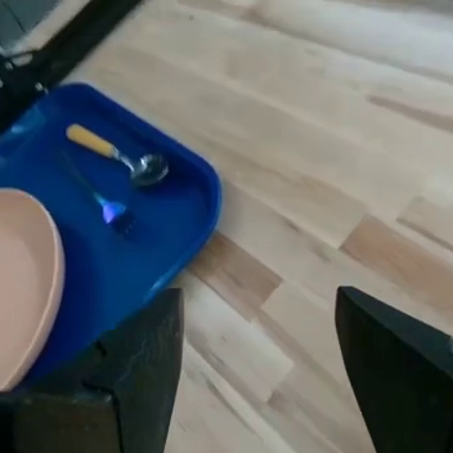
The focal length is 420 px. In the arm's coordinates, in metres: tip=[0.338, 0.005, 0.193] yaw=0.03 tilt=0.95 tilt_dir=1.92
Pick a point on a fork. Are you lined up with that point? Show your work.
Fork: pixel (119, 218)
Spot straight below the gripper: (366, 405)
Offset right in the picture ≈ -0.207 m
Offset up in the picture ≈ 0.180 m
Picture right, in the arm's axes = (cos(yaw), sin(yaw)) = (cos(0.03), sin(0.03)) = (1.000, 0.030)
Picture up, in the arm's axes = (-sin(yaw), cos(yaw)) = (-0.030, 1.000)
Move = offset right * picture right + offset up * picture up = -0.207 * (1.000, 0.030) + 0.180 * (-0.030, 1.000) = (-0.212, 0.174) m
New position = tip + move = (0.338, 0.005) + (-0.212, 0.174) = (0.126, 0.179) m
Length of the move = sqrt((-0.212)^2 + 0.174^2) = 0.274 m
Lined up (within 0.02 m)? 0.274 >= 0.02, so no
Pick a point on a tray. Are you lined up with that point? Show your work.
Tray: pixel (121, 269)
Spot straight below the gripper: (366, 405)
Offset right in the picture ≈ -0.202 m
Offset up in the picture ≈ 0.128 m
Picture right, in the arm's axes = (cos(yaw), sin(yaw)) = (cos(0.03), sin(0.03)) = (1.000, 0.030)
Picture up, in the arm's axes = (-sin(yaw), cos(yaw)) = (-0.030, 1.000)
Move = offset right * picture right + offset up * picture up = -0.202 * (1.000, 0.030) + 0.128 * (-0.030, 1.000) = (-0.206, 0.122) m
New position = tip + move = (0.338, 0.005) + (-0.206, 0.122) = (0.132, 0.127) m
Length of the move = sqrt((-0.206)^2 + 0.122^2) = 0.239 m
Lined up (within 0.02 m)? 0.239 >= 0.02, so no
